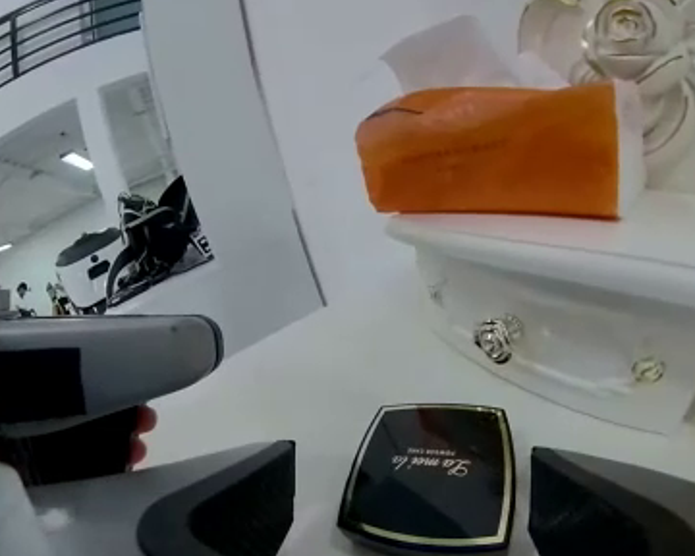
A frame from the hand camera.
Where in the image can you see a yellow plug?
I can't tell, because I don't see any yellow plug.
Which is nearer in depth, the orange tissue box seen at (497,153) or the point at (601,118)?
the point at (601,118)
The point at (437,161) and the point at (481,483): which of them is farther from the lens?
the point at (437,161)
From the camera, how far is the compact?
9.2 cm
